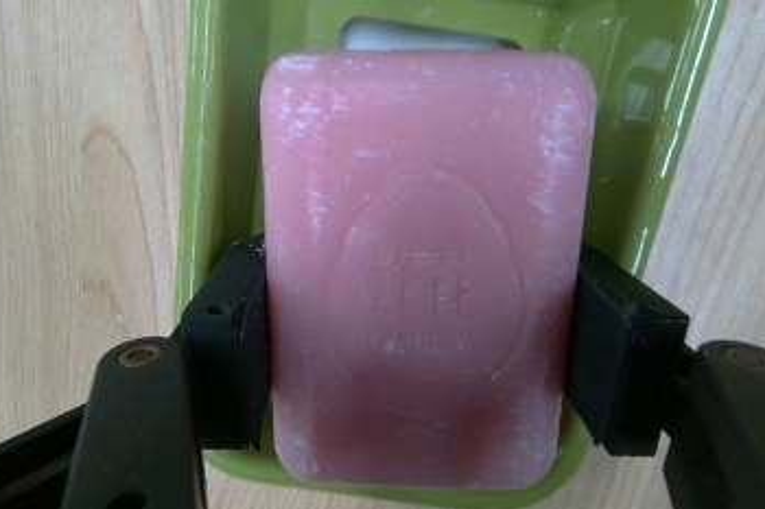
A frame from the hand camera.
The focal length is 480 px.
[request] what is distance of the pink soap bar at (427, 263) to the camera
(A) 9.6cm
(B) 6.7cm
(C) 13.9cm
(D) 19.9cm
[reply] B
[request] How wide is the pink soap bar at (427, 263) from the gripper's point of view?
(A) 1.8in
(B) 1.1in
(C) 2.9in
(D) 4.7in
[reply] A
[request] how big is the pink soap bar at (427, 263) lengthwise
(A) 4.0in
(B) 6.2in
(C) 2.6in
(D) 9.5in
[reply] C
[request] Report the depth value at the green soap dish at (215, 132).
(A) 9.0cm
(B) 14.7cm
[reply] A
